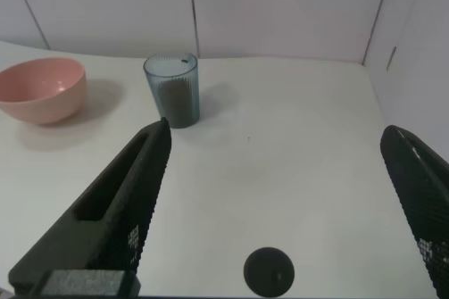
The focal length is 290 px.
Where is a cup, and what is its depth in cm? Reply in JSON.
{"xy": [171, 89], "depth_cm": 44.6}
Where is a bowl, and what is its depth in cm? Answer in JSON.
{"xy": [37, 87], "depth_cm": 53.8}
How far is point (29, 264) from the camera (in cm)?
6.4
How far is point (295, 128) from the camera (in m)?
0.515
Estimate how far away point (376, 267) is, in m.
0.339
